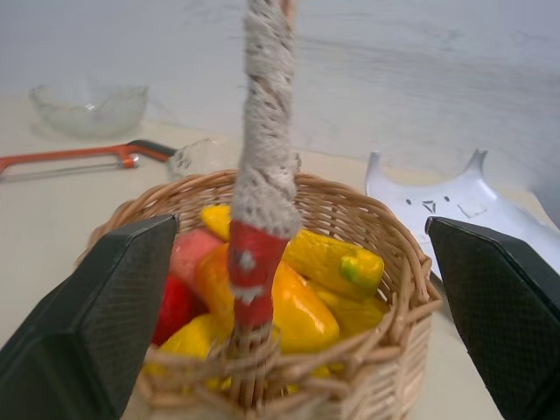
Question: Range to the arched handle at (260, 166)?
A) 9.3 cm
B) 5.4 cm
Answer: A)

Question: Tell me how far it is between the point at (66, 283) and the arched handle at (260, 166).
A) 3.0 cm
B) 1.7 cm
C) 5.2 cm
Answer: C)

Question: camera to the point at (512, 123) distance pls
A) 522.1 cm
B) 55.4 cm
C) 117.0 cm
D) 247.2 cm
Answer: B)

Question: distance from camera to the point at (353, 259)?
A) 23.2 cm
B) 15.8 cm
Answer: A)

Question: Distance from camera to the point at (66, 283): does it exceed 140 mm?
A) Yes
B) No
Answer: B)

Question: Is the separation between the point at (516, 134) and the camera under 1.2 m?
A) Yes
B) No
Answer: A)

